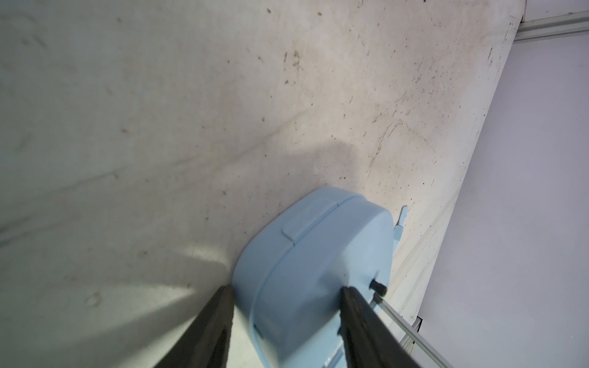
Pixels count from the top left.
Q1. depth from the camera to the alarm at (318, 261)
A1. 0.082 m

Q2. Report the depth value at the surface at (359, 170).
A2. 0.153 m

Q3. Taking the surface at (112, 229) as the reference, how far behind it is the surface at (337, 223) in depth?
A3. 0.030 m

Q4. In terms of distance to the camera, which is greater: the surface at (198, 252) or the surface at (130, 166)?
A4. the surface at (198, 252)

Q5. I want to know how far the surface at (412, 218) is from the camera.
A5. 0.280 m

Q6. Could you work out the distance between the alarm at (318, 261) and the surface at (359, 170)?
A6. 0.090 m

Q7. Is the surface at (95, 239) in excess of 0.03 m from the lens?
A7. yes

